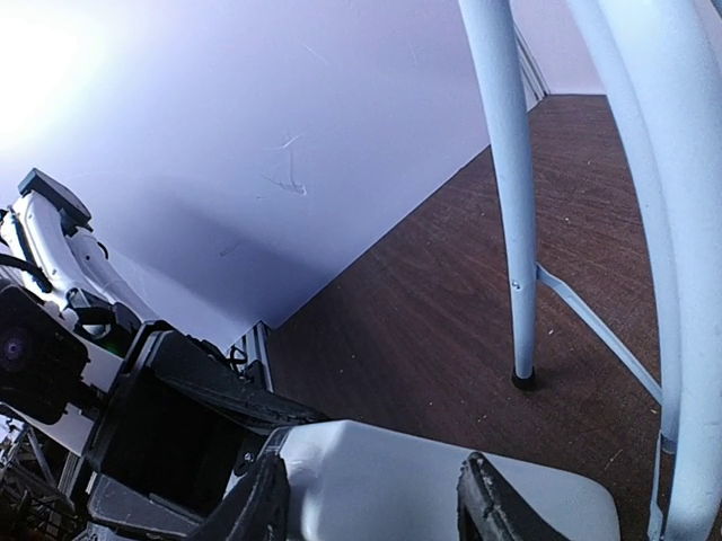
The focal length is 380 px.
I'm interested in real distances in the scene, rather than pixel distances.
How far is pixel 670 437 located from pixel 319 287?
0.60 metres

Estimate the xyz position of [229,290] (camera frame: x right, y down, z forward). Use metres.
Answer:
(-0.240, 0.039, 0.643)

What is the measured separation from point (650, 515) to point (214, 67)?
0.71 m

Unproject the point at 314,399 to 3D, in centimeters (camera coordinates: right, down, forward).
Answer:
(-6.3, 15.7, 43.9)

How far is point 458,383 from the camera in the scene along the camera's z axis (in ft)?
1.09

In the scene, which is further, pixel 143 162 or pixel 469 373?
pixel 143 162

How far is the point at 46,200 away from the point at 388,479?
17.42 inches

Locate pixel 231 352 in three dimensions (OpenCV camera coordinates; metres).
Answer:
(-0.247, 0.154, 0.664)

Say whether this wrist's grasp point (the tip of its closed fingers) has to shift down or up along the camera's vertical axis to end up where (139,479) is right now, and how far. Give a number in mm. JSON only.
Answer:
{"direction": "down", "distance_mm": 33}

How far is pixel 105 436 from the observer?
11.8 centimetres

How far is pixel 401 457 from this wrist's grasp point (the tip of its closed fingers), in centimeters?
1.5

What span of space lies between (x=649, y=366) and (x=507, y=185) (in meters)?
0.21

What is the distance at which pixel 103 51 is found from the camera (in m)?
0.43

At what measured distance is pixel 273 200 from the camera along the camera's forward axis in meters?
0.61

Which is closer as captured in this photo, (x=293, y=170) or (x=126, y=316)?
(x=126, y=316)

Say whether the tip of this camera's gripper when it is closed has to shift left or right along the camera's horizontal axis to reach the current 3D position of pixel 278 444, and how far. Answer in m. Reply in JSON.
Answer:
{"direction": "left", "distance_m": 0.029}

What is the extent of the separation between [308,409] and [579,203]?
1.305 feet

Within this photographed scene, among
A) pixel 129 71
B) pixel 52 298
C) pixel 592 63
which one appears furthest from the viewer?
pixel 592 63

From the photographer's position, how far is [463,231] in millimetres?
498

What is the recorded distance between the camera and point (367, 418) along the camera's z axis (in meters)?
0.37

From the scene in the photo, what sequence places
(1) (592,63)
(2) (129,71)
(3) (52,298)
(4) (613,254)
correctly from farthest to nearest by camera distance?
(1) (592,63) > (2) (129,71) > (4) (613,254) > (3) (52,298)

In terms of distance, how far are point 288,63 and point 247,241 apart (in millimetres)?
302

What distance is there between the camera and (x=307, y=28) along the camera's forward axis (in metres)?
0.53

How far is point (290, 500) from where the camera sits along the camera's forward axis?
0.09 meters

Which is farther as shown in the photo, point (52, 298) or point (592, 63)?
point (592, 63)

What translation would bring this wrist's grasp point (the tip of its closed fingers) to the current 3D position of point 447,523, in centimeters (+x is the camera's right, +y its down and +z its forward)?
(2.2, 2.0, 0.1)

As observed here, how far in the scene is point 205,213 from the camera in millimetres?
587
